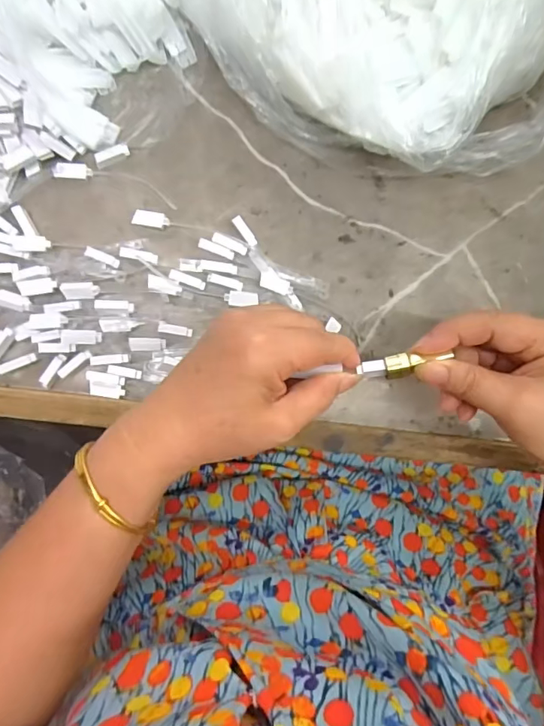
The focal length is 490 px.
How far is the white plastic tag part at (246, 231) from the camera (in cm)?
34.3
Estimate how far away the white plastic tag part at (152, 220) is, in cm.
34.6
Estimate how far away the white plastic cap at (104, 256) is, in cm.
33.8
